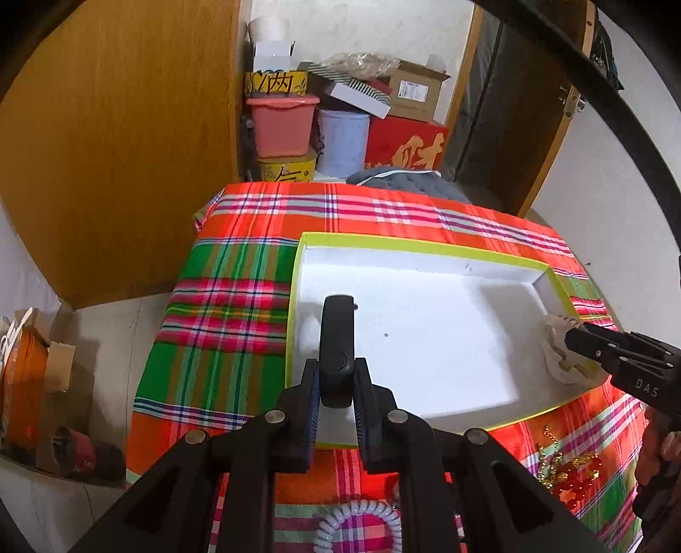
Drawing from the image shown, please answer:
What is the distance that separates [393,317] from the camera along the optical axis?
19.4 cm

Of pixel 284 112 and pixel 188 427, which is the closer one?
pixel 188 427

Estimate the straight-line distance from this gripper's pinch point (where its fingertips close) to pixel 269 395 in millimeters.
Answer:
51

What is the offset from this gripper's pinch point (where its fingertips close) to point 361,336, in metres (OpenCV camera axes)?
(0.017, -0.007, 0.051)

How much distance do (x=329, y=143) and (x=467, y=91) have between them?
113.7 centimetres

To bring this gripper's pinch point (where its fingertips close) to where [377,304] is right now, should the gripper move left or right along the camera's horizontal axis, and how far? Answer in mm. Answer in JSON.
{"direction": "right", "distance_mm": 31}

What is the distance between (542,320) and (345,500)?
0.25 m

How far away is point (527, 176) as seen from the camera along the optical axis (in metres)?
1.20

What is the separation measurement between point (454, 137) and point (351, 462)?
1842 mm

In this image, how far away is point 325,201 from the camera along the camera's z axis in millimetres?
286

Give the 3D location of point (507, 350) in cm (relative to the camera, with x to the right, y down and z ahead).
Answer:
(14.6, 4.6, 18.7)

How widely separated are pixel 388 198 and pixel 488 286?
0.16m

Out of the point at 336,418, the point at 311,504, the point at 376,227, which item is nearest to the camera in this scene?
the point at 311,504

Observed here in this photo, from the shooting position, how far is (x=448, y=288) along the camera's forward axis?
0.22 metres

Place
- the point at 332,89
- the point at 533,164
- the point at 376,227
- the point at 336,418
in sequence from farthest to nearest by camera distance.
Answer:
the point at 533,164 → the point at 332,89 → the point at 376,227 → the point at 336,418

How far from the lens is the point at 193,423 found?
4.97 inches

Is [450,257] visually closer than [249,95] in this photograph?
Yes

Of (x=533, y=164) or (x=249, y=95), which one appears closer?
(x=249, y=95)

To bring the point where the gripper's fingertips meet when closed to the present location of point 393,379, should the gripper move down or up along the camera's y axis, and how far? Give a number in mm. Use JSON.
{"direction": "down", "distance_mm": 19}

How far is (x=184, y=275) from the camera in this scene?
0.20 meters

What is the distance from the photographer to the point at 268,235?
24.0 cm

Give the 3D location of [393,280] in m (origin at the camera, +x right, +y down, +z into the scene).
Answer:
(0.047, -0.014, 0.217)

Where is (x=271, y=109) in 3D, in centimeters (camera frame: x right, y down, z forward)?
(-19.1, -54.3, 59.6)

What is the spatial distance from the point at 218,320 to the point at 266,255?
7.4cm

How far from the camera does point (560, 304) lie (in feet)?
0.69

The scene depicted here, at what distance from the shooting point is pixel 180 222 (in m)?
0.57

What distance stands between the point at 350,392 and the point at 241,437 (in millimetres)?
58
